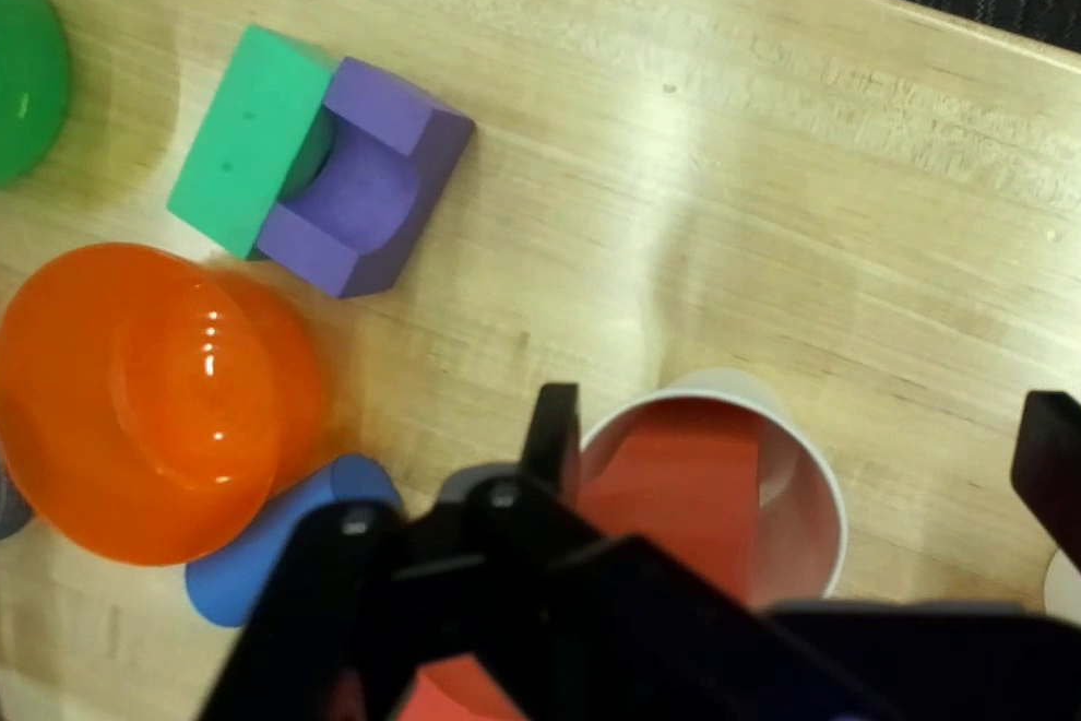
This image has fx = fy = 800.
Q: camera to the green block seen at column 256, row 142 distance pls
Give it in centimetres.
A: 28.1 cm
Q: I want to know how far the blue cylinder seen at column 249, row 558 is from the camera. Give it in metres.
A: 0.297 m
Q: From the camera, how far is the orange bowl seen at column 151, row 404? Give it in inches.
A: 13.3 in
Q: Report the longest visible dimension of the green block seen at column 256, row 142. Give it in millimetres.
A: 78 mm
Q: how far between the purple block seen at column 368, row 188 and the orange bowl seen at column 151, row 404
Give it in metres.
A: 0.142 m
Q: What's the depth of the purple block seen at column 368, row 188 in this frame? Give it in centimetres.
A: 29.4 cm
